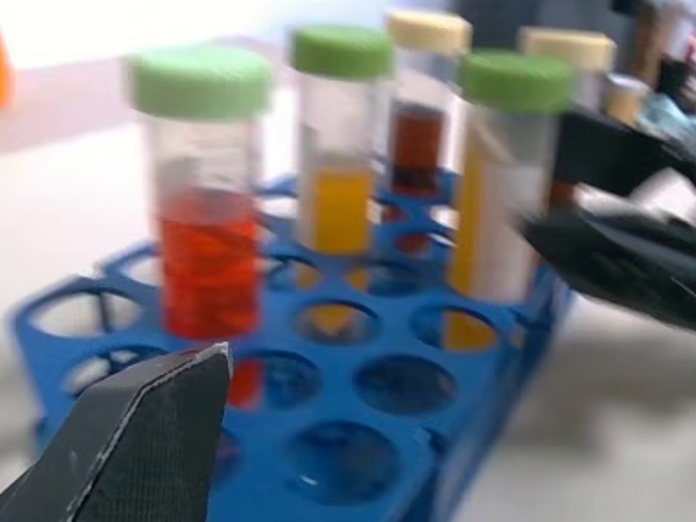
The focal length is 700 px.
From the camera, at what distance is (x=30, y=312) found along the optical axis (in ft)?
0.69

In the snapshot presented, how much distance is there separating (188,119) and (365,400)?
0.09m

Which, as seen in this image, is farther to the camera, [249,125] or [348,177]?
[348,177]

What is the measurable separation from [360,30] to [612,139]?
0.10m

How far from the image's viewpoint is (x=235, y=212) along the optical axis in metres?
0.19

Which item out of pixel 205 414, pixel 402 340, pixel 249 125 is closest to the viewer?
pixel 205 414

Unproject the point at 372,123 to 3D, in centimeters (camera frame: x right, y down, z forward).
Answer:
(0.9, -4.7, 24.0)

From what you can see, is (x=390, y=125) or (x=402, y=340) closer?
(x=402, y=340)

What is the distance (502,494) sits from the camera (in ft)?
0.69

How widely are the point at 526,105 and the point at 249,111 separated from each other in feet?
0.26

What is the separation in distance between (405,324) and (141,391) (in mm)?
146

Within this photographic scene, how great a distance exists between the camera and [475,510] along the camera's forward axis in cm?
20.5

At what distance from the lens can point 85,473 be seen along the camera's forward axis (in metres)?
0.06

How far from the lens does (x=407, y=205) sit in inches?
12.04

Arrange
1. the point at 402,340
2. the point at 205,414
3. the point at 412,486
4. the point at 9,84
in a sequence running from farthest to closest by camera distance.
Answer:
the point at 9,84
the point at 402,340
the point at 412,486
the point at 205,414

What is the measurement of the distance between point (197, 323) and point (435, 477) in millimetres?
80

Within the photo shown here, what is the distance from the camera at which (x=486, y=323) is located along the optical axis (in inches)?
8.77

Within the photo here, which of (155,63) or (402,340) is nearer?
(155,63)

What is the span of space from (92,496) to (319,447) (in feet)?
0.37

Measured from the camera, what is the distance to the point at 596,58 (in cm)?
26.0

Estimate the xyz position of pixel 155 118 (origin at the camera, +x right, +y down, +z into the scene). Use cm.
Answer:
(-4.6, -3.4, 17.4)

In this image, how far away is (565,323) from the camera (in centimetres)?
30.9

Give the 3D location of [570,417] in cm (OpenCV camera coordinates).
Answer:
(8.2, 5.8, 24.8)
